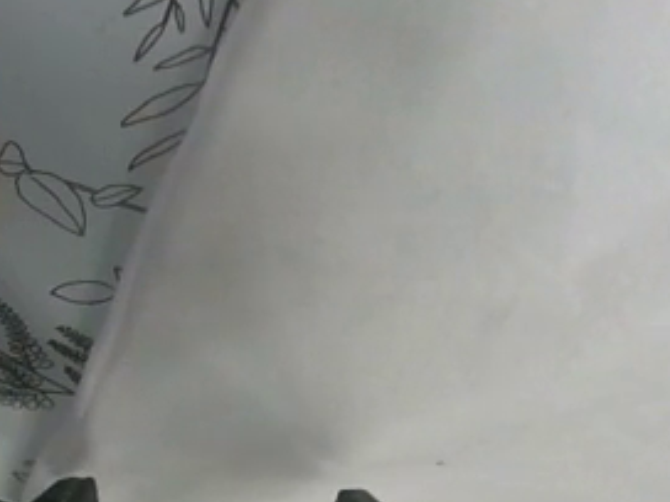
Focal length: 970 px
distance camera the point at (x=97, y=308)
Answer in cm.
Approx. 13.4 cm
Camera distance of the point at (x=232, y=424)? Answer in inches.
Approx. 6.0 in
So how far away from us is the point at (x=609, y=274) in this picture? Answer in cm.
Approx. 14.2 cm
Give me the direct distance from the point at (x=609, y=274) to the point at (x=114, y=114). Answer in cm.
Approx. 7.3 cm
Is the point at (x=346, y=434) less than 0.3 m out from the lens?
Yes
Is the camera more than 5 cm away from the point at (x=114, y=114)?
Yes
